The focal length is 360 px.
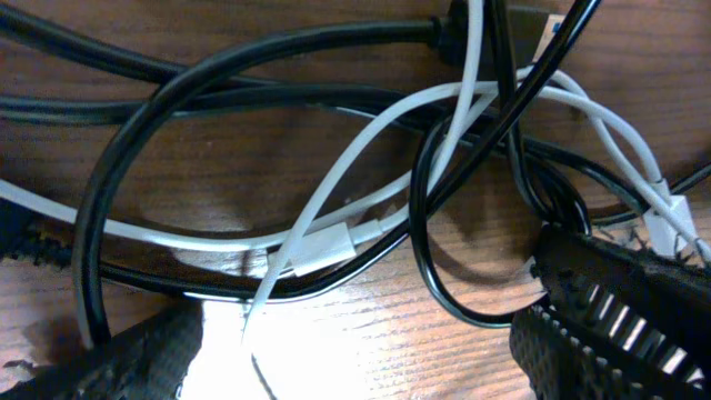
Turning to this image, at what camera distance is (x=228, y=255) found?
0.307ft

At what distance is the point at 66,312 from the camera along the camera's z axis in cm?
8.6

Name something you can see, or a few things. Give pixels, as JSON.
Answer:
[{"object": "white strand", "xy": [322, 247]}]

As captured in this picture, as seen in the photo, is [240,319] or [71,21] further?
[240,319]

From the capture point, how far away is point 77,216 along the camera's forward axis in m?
0.077

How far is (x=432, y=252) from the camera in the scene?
11.3cm

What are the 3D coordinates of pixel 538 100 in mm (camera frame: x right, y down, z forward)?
(55, -30, 109)

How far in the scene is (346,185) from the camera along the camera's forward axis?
9.8 centimetres

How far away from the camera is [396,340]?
11.9cm

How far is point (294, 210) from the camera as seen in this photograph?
0.096 m

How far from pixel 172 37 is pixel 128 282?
0.189 feet

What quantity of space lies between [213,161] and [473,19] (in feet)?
0.230

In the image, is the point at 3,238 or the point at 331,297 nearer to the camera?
the point at 3,238

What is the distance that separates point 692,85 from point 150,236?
0.179m

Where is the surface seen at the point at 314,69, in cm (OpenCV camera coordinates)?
(-1.1, -3.2, 8.8)

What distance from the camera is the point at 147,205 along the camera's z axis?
3.34 inches

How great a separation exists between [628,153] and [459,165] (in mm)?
74
